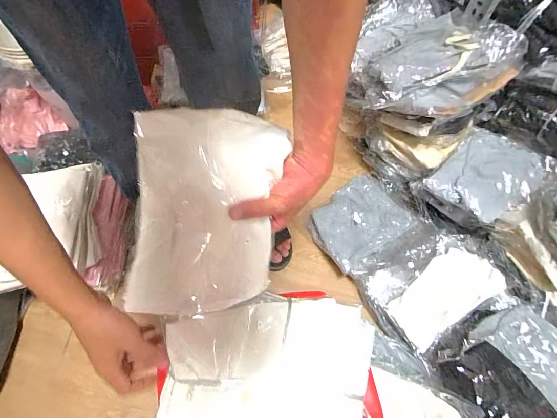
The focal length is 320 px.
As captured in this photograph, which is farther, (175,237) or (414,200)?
(414,200)

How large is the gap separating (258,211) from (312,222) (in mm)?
494

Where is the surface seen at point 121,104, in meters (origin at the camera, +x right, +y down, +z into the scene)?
(-0.241, -0.159, 0.465)

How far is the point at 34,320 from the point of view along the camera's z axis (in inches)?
29.72

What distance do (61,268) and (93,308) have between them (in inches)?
2.37

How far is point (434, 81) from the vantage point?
2.258ft

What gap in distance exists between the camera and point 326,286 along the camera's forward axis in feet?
2.716

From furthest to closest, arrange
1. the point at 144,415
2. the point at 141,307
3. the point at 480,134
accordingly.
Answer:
1. the point at 480,134
2. the point at 144,415
3. the point at 141,307

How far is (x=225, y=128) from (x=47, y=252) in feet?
0.805

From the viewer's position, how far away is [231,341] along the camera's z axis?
436mm

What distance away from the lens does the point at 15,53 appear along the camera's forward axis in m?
0.773

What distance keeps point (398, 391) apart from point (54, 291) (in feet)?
1.968

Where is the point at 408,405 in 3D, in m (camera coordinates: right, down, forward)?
(0.234, 0.357, 0.601)

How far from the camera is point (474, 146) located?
30.96 inches

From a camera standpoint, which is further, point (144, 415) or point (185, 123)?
point (144, 415)

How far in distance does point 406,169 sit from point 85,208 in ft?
2.619

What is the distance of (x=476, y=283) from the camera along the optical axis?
0.712 meters

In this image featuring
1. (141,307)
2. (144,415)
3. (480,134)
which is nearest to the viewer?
(141,307)

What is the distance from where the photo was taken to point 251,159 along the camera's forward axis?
408 millimetres

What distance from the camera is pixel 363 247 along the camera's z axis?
797 mm

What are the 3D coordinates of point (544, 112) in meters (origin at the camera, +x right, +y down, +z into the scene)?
(0.585, -0.213, 0.759)

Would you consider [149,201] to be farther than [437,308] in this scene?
No

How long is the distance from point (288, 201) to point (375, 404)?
326 mm
